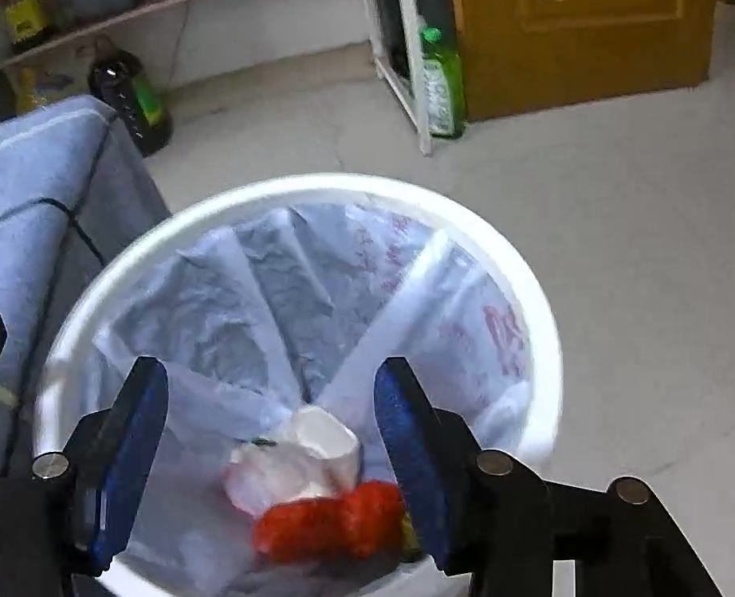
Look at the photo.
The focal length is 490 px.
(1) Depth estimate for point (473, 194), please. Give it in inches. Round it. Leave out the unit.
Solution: 35
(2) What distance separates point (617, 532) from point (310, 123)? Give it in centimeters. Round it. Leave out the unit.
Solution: 117
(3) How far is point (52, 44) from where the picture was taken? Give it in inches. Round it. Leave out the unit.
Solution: 33
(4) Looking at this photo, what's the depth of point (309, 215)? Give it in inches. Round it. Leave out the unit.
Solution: 11
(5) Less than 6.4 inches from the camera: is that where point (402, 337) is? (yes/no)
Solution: No
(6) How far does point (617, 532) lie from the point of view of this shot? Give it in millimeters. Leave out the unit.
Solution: 68
